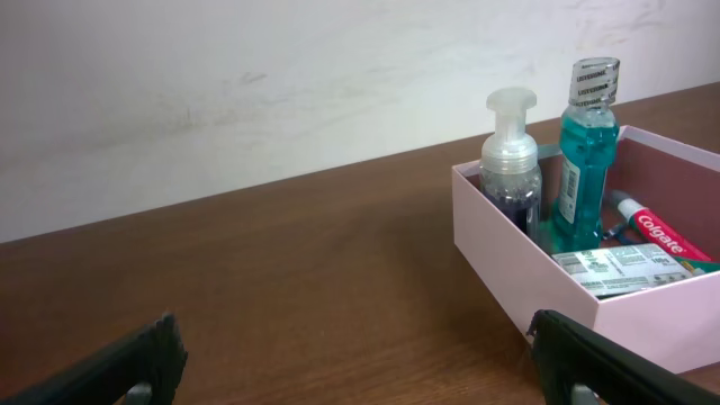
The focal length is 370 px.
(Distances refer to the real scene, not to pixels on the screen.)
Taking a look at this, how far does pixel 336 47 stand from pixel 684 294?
505 millimetres

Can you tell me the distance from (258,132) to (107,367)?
0.557 metres

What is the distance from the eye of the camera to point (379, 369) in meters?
0.282

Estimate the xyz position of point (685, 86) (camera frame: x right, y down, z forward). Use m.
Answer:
(0.614, -0.222, 0.684)

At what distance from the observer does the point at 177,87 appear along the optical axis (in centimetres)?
54.2

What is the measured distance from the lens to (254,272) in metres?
0.414

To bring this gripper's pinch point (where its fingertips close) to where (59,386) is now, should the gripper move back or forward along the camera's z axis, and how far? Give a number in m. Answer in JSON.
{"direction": "back", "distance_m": 0.035}

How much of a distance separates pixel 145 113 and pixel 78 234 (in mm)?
227

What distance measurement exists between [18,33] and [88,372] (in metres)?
0.636

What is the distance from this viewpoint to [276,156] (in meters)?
0.615

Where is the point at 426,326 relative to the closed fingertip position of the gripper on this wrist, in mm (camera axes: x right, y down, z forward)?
(57, 71, 215)

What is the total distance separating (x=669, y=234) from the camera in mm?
313

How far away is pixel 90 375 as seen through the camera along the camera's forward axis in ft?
0.210

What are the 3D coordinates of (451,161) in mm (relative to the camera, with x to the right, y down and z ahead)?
(144, -66, 581)

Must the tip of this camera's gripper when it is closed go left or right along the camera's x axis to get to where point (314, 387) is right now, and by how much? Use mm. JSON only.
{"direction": "left", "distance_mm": 35}

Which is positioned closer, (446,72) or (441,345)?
(441,345)

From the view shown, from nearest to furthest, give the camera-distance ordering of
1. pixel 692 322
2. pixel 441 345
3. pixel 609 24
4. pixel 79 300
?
pixel 692 322, pixel 441 345, pixel 79 300, pixel 609 24

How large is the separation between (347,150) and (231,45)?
0.238 metres

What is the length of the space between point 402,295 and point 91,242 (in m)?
0.490

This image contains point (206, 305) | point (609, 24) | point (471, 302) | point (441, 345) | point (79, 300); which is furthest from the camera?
point (609, 24)

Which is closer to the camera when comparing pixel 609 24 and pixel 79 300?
pixel 79 300

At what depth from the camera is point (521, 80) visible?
0.627 m

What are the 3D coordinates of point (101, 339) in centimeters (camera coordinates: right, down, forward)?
(-25.9, 13.6, 36.2)

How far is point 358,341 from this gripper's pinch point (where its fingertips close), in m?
0.229

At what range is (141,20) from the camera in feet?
1.634

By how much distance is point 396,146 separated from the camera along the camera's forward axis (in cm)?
64.3

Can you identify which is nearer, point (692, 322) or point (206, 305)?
point (692, 322)
